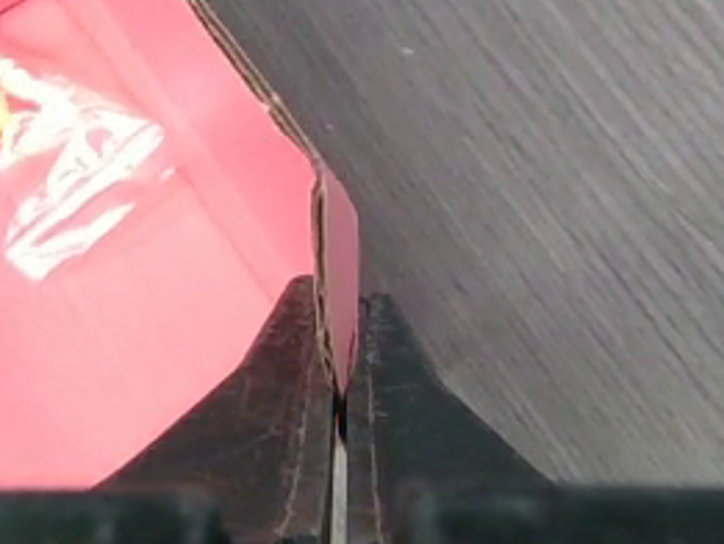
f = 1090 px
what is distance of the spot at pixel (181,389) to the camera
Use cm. Approximately 24.2 centimetres
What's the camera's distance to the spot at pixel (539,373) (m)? Approximately 0.241 metres
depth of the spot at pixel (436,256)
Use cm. Approximately 24.6 centimetres
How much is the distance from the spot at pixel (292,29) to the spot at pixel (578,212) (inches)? Approximately 3.1 inches
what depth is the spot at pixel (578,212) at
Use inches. Approximately 9.6 inches
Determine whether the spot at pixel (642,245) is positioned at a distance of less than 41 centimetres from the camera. Yes
